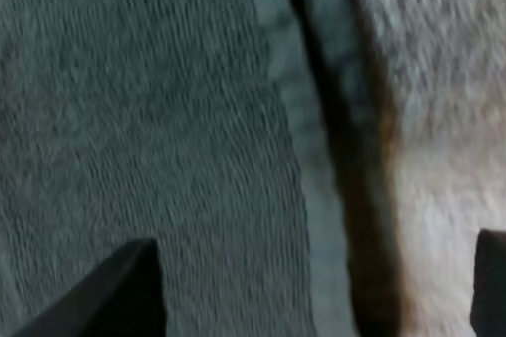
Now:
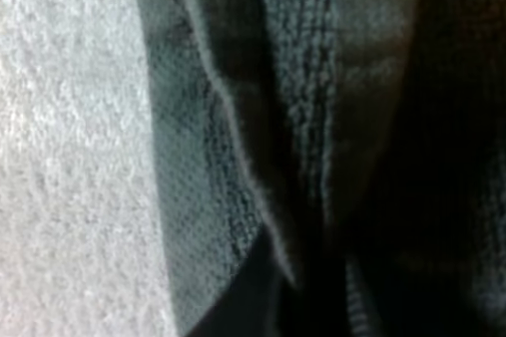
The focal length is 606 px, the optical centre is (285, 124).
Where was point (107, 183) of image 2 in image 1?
out of view
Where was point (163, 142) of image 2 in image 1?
out of view
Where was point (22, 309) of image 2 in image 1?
out of view
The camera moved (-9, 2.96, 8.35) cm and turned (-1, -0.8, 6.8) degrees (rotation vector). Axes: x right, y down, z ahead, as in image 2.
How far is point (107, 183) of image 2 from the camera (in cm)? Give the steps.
In image 1: out of view, so can't triangulate
Depth: about 17.0 cm
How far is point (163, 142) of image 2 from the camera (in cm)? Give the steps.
In image 1: out of view, so can't triangulate
Depth: about 15.2 cm
